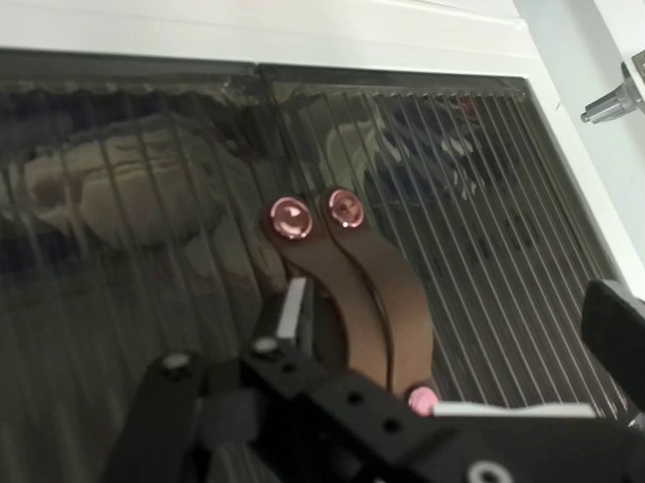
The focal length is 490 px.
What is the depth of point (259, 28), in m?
0.200
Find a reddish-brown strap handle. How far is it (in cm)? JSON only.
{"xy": [388, 270], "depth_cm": 16.9}
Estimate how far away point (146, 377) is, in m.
0.103
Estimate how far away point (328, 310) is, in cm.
15.8
